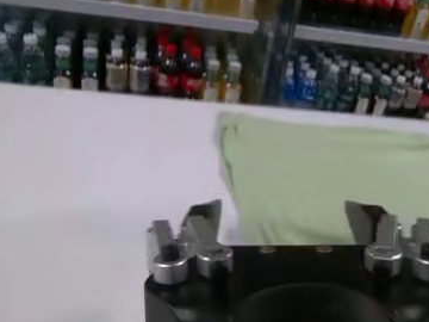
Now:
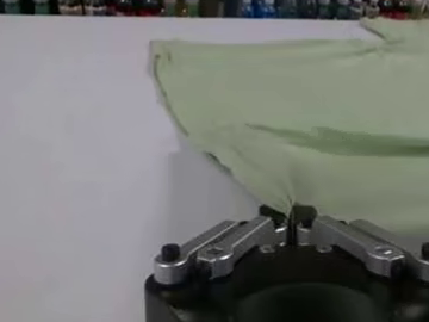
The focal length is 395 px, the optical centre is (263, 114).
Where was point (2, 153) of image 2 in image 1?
[22, 264]
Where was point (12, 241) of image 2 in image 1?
out of view
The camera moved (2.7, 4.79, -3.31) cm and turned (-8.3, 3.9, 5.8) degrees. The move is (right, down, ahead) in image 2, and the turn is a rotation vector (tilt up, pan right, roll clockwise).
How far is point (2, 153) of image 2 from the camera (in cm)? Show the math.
In image 1: (22, 264)
Lens distortion: small
Without the rotation = (22, 264) rotated by (8.3, -3.9, -5.8) degrees = (10, 231)
Shift in y = 231 - 153 = 78 px
Pixels from centre = 231 - 114 = 117 px
Depth = (focal length · move down - pixels from centre · move ahead) / shift = (395 · 4.79 - 117 · (-3.31)) / 78 = (1892.05 - (-387.27)) / 78 = 2279.32 / 78 = 29.2 cm
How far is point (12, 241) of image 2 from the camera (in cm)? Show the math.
In image 1: out of view, so can't triangulate
Depth ≈ 23.2 cm
